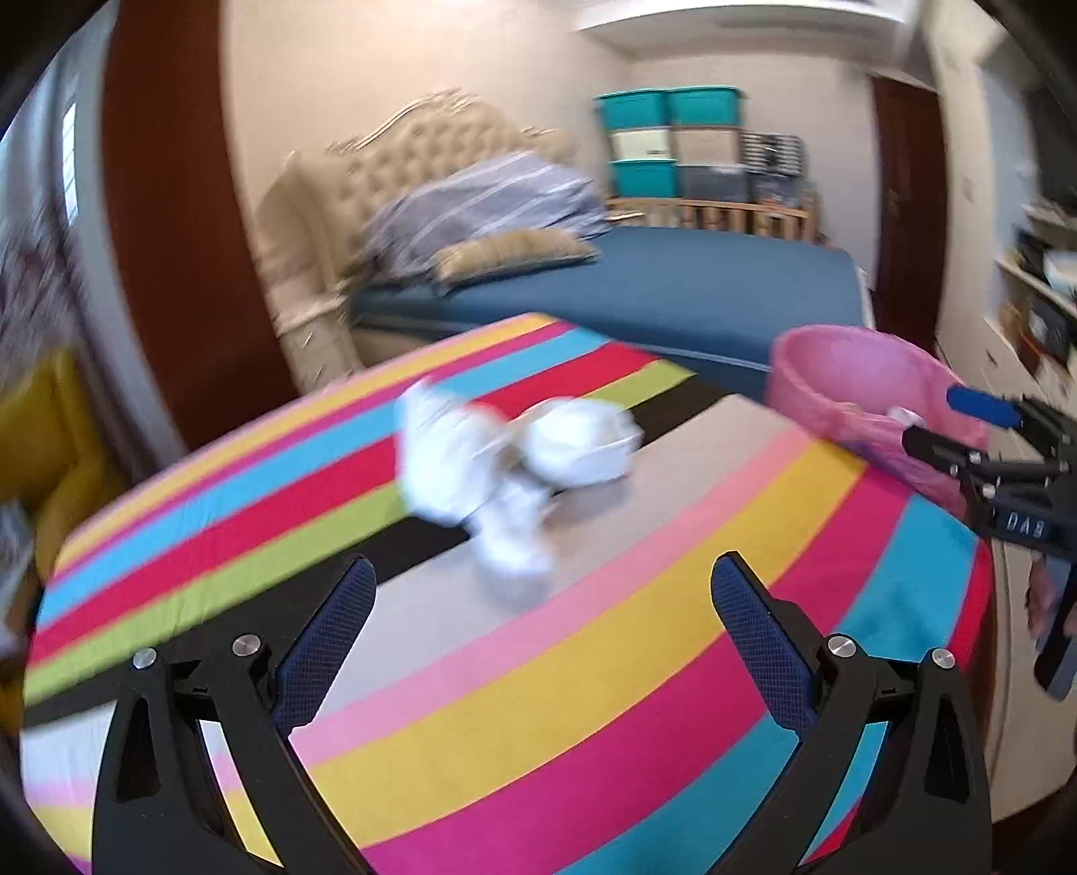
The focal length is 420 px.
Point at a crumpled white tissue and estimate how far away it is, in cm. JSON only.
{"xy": [465, 465], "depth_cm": 22.0}
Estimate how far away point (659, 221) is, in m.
2.995
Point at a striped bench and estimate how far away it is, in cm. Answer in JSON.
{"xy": [606, 674], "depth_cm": 15.8}
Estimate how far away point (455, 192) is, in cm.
153.9
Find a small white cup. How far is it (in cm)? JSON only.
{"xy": [583, 441], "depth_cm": 24.5}
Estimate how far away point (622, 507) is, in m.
0.240
